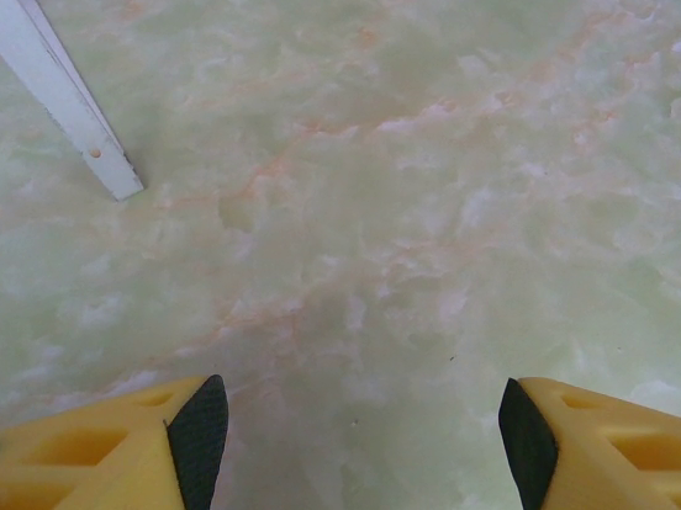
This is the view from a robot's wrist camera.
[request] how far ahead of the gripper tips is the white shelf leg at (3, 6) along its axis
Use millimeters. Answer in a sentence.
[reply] The axial distance from the jaws to the white shelf leg at (3, 6) is 58 millimeters.
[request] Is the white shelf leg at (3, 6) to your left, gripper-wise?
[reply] Yes
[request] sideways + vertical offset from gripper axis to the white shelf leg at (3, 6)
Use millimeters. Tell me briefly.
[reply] Move 90 millimeters to the left and 60 millimeters up.
